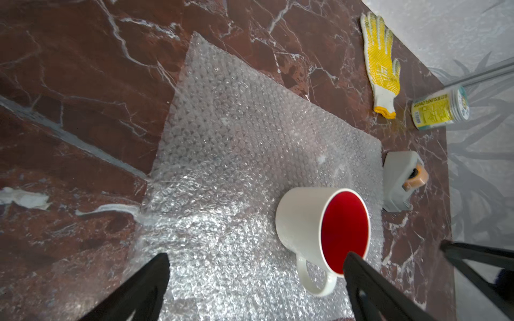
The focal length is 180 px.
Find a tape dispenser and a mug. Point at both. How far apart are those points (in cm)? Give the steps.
Tape dispenser: at (405, 175), depth ≈ 35.4 cm
Mug: at (336, 223), depth ≈ 24.5 cm
Difference across the image ≈ 19.3 cm
Depth difference = 35.4 - 24.5 = 10.9 cm
Total distance = √(difference across the image² + depth difference²) = √(19.3² + 10.9²) = 22.2 cm
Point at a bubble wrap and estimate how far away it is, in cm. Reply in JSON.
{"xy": [250, 143], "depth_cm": 24.0}
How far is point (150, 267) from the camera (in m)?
0.081
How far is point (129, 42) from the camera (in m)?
0.184
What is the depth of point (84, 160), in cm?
15.9
